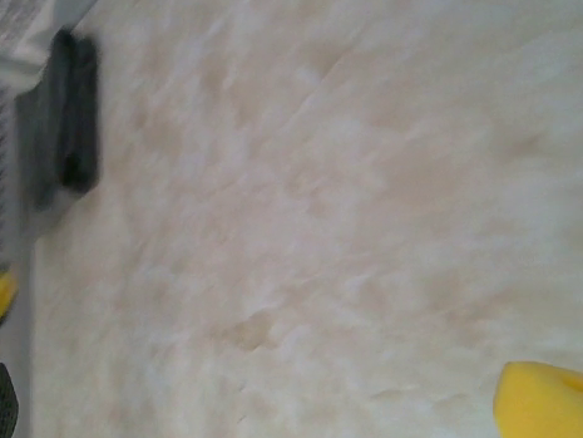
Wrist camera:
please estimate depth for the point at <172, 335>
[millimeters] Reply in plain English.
Measured from the camera, the point at <172, 335> is 437 millimeters away.

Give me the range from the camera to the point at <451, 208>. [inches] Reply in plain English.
The distance between the lens and the point at <451, 208> is 10.2 inches.

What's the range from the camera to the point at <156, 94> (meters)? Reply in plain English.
The camera is separated from the point at <156, 94> by 0.487 meters.

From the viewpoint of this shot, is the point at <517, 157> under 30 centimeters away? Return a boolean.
True

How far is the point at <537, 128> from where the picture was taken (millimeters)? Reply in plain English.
Along the camera's viewing axis, the point at <537, 128> is 232 millimeters out.

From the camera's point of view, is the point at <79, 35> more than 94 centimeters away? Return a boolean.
False

